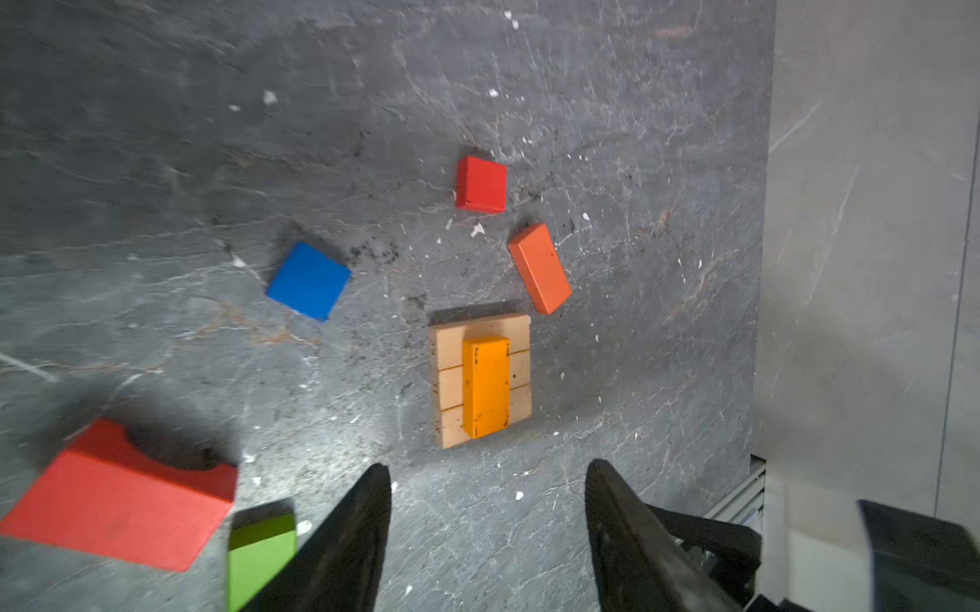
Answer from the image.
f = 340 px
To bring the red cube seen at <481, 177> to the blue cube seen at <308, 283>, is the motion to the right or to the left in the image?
Left
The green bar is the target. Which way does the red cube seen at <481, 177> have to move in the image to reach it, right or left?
Left
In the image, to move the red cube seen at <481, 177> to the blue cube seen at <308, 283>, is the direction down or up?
Down
